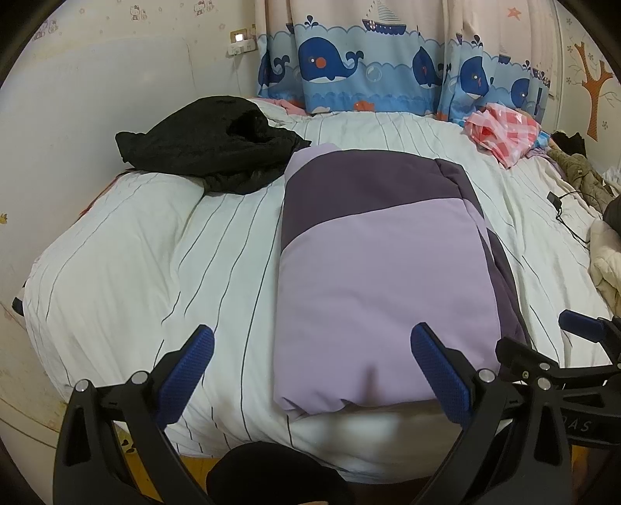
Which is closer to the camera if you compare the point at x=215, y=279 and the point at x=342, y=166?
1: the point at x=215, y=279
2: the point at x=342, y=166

2

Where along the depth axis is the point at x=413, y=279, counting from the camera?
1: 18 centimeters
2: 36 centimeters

1

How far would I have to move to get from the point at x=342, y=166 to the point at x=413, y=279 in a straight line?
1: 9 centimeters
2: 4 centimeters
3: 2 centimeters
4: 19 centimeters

4

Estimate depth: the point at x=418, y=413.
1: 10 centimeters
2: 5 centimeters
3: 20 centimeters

3

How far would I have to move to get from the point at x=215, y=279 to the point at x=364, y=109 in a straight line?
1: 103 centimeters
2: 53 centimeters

1

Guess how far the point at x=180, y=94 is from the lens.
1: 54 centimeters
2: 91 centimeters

2

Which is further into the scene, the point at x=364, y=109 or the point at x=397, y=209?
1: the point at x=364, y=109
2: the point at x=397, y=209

1

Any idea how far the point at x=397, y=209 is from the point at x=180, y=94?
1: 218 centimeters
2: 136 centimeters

2

